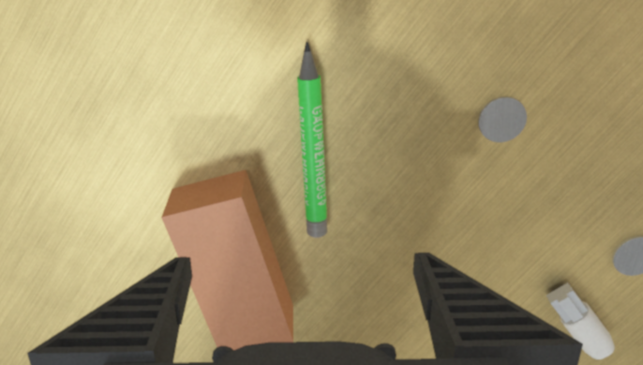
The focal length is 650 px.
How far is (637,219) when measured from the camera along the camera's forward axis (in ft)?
0.994

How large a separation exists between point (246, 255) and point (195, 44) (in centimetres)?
8.9

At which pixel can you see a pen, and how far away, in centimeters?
(312,145), 27.0 centimeters

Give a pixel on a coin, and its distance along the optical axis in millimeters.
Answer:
(502, 119), 276 millimeters

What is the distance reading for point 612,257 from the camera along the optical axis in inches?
12.25

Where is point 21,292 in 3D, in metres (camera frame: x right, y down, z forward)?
(-0.146, 0.053, 0.309)

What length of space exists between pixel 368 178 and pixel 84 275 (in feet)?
0.468

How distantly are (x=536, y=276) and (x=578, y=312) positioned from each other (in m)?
0.025

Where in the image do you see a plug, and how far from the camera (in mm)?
[581, 322], 311 mm

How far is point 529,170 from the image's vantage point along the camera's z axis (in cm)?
29.0

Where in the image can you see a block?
(231, 261)

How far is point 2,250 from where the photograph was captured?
0.298m

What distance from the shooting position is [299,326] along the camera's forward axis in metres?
0.324

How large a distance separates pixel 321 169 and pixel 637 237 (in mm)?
151

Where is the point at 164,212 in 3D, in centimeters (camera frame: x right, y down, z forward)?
(-6.5, 1.2, 26.7)

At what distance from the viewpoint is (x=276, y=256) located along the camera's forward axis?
1.000ft

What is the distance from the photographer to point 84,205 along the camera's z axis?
0.289m

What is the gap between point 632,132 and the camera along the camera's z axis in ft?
0.930
